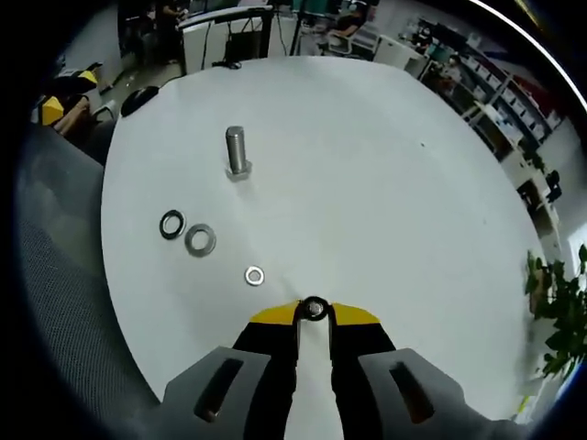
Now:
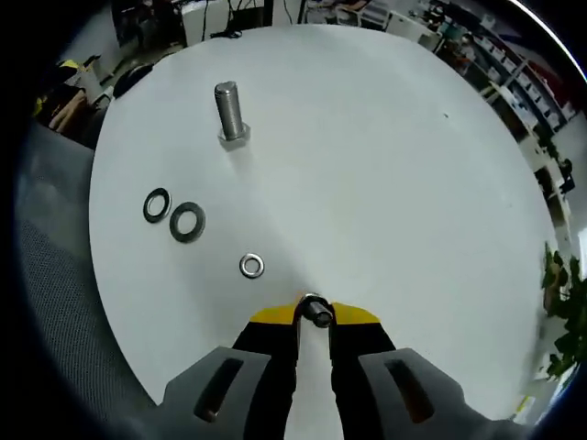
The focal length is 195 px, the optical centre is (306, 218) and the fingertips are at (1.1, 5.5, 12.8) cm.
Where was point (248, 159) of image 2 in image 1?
[250, 190]
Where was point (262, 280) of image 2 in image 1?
[263, 288]
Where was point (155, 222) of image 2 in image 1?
[171, 238]
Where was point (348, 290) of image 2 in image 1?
[347, 296]
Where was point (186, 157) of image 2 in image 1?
[197, 184]
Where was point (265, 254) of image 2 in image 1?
[266, 266]
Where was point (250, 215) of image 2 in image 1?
[253, 236]
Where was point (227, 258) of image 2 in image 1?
[233, 269]
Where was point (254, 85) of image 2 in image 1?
[254, 115]
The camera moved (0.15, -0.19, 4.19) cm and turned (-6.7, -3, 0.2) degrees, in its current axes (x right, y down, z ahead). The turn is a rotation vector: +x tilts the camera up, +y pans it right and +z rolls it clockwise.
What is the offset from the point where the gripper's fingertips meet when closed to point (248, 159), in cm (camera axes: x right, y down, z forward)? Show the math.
Match in image 1: (250, 190)
Lens distortion: too large to triangulate
Estimated depth ≈ 17.1 cm
Right of the camera ≈ -5.5 cm
Down from the camera ≈ -5.5 cm
From the fingertips = (right, down, depth) - fingertips = (-5.5, -5.5, 17.1) - (1.1, 5.5, 12.8) = (-6.6, -11.0, 4.3) cm
Between the fingers? no
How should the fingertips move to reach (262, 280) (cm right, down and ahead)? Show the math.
Match in image 1: (263, 288)
Lens distortion: small
Without the rotation = (263, 288) rotated by (6.7, 3, -0.2) degrees = (275, 263)
Shift in y = 263 - 280 = -17 px
Pixels from centre = 263 - 218 = 45 px
Depth = (focal length * move down - pixels from centre * move ahead) / shift = (195 * (-0.19) - 45 * 4.19) / (-17) = (-37.05 - 188.55) / (-17) = -225.6 / (-17) = 13.3 cm
Right of the camera ≈ -3.2 cm
Down from the camera ≈ 4.5 cm
From the fingertips = (right, down, depth) - fingertips = (-3.2, 4.5, 13.3) - (1.1, 5.5, 12.8) = (-4.3, -1.0, 0.5) cm
Between the fingers? maybe
